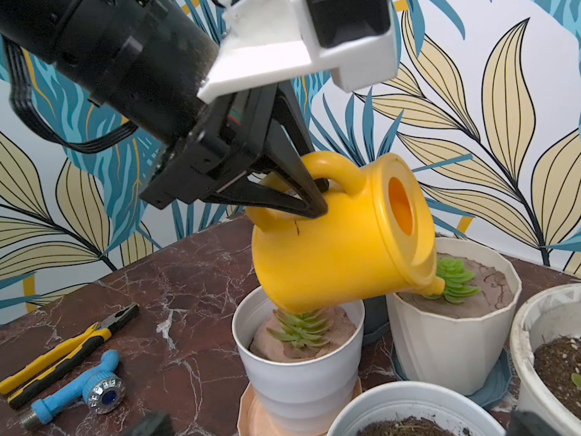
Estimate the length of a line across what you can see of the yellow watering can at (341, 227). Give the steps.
Physical size ≈ 13.9 cm
Endpoints: (251, 241), (431, 214)
Size in pixels = √((431 - 251)² + (241 - 214)²) = 182 px
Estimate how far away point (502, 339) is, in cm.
34.0
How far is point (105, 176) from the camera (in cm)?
67.5
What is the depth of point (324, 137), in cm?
83.8
